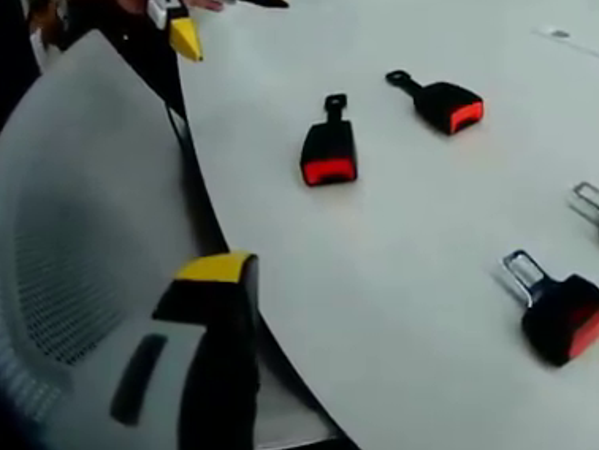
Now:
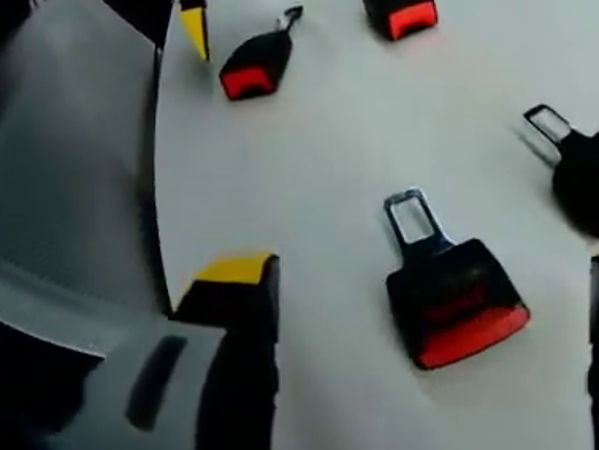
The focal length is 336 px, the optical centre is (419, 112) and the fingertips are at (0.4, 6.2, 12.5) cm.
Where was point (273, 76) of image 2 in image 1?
[354, 166]
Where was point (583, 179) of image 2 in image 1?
out of view
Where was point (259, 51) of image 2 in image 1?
[330, 141]
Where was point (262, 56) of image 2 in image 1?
[341, 146]
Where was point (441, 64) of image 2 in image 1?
[492, 153]
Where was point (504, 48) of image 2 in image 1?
[538, 138]
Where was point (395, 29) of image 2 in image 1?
[453, 125]
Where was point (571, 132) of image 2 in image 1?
out of view
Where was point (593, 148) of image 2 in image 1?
out of view
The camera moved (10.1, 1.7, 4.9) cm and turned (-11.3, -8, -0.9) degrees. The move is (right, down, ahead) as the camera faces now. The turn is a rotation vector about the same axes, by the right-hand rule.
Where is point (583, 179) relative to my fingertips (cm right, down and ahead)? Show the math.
In image 1: out of view, so can't triangulate
Estimated depth ≈ 14.6 cm
Right of the camera ≈ 7.9 cm
Down from the camera ≈ 3.3 cm
From the fingertips = (right, down, depth) − fingertips = (7.9, 3.3, 14.6) − (0.4, 6.2, 12.5) = (7.5, -2.9, 2.1) cm
Between the fingers? no
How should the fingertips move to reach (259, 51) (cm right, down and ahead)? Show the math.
In image 1: (330, 141)
Lens distortion: too large to triangulate
Estimated depth ≈ 26.1 cm
Right of the camera ≈ -13.8 cm
Down from the camera ≈ -5.2 cm
From the fingertips = (right, down, depth) − fingertips = (-13.8, -5.2, 26.1) − (0.4, 6.2, 12.5) = (-14.2, -11.4, 13.6) cm
Between the fingers? no
